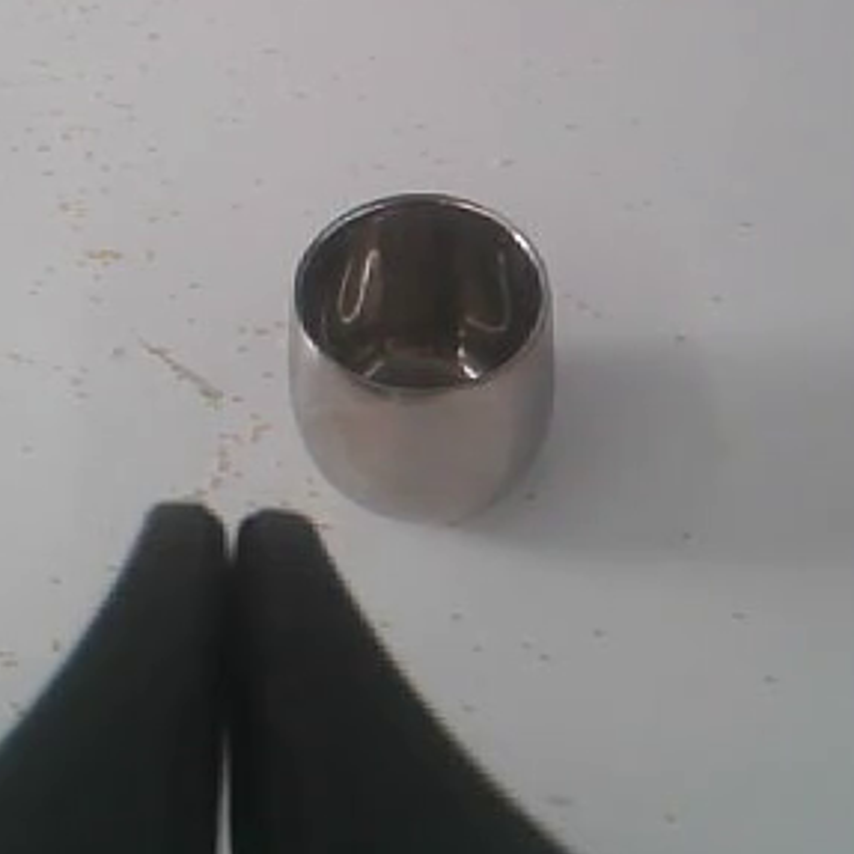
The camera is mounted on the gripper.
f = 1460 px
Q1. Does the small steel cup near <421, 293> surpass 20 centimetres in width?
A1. no

